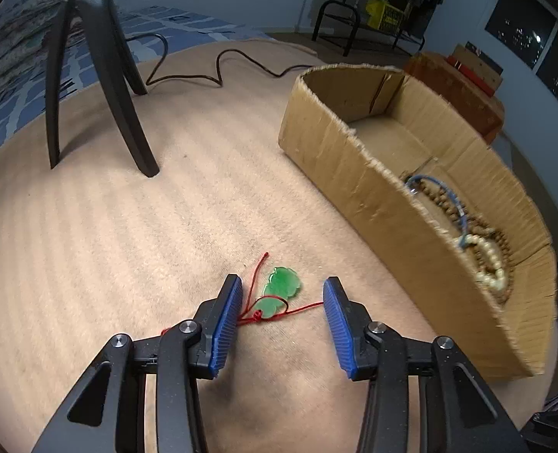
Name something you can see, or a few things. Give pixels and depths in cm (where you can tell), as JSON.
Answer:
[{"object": "green jade pendant", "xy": [281, 292], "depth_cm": 12.5}, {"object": "red cord", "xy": [252, 286]}, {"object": "black cable", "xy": [219, 66]}, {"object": "black tripod", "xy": [102, 74], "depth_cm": 9.8}]

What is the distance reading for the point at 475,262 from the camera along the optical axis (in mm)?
151

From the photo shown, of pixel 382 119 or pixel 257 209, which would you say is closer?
pixel 257 209

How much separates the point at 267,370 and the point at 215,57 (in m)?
0.356

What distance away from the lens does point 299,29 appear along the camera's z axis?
140.6 centimetres

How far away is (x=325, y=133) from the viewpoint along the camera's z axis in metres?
0.119

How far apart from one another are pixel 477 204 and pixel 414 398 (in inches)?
8.10

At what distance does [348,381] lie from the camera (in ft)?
0.345

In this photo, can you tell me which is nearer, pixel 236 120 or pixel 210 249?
pixel 210 249

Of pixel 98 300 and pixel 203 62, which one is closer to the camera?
pixel 98 300

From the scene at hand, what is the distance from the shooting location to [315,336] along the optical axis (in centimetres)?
11.7

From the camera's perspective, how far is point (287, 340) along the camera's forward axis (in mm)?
113

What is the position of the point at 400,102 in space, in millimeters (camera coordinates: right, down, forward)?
(135, -137, 213)

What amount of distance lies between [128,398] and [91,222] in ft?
0.413

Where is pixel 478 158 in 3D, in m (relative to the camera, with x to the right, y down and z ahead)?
(0.205, -0.069, 0.171)

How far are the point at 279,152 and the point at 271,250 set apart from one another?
84 millimetres

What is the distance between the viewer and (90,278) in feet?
0.352

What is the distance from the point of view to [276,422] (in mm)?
89
